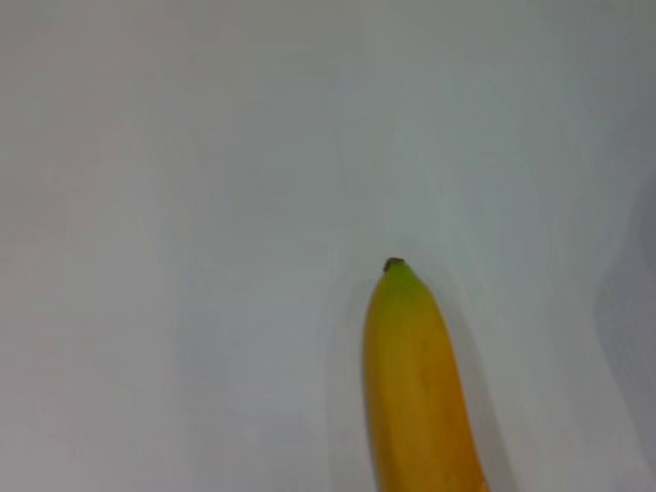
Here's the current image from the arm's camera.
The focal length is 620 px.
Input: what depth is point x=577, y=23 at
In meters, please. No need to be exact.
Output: Roughly 0.36 m.
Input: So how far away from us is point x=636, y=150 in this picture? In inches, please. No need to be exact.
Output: The camera is 13 in from point x=636, y=150.
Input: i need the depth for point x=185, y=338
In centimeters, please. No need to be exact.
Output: Point x=185, y=338 sits about 29 cm away.
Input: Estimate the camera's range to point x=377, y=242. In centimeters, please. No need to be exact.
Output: Maybe 31 cm.
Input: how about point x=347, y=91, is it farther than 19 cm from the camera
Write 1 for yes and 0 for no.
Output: 1
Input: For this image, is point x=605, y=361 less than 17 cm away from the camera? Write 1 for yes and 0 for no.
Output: 0
